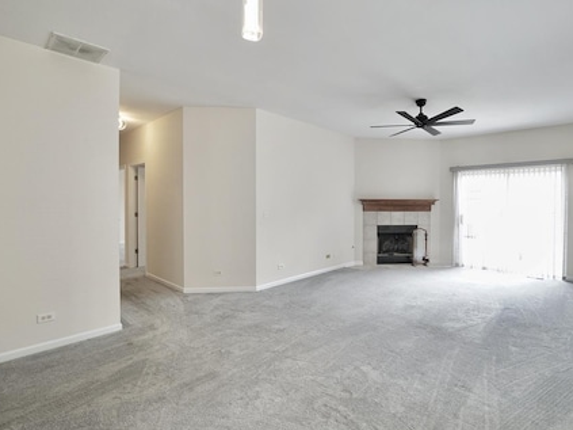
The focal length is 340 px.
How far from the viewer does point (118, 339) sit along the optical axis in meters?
3.69

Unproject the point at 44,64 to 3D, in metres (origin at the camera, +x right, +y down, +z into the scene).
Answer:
(-2.22, -1.41, 3.45)

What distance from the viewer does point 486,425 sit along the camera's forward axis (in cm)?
200

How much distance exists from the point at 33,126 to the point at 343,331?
3566 millimetres

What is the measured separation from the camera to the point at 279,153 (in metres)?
5.76

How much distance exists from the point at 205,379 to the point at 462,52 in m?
3.62

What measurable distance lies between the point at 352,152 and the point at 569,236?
4414mm

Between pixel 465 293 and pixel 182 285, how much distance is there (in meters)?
4.29

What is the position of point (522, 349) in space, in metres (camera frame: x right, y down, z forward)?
(2.22, 1.25, 2.96)

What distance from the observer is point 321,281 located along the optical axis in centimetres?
595

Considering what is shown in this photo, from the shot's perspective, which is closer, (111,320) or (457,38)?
(457,38)

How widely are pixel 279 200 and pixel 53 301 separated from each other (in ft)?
10.6

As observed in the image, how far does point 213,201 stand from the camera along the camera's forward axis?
5373mm

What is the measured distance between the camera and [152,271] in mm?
6409

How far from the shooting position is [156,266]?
245 inches

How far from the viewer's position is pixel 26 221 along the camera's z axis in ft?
11.2

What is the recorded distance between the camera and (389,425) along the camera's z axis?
6.82 feet

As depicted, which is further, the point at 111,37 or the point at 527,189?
the point at 527,189

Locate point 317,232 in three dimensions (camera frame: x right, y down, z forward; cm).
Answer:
(66, 33, 656)

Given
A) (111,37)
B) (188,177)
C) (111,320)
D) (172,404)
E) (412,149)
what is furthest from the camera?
(412,149)

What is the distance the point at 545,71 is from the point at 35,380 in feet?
18.0

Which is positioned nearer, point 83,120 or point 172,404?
point 172,404

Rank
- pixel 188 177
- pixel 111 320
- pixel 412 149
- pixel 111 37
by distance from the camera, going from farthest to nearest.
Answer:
pixel 412 149
pixel 188 177
pixel 111 320
pixel 111 37
